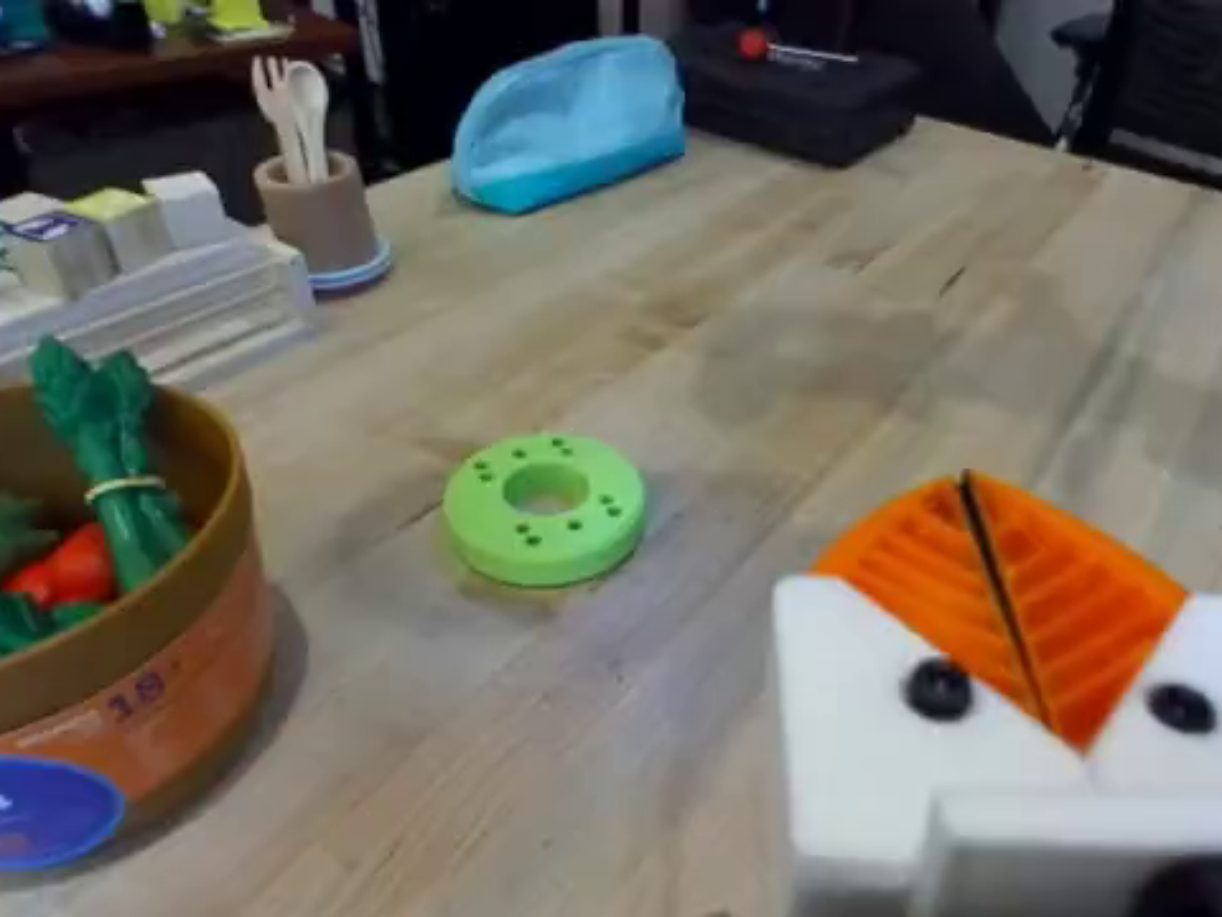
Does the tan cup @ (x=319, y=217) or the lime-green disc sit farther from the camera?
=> tan cup
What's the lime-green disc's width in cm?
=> 8.5
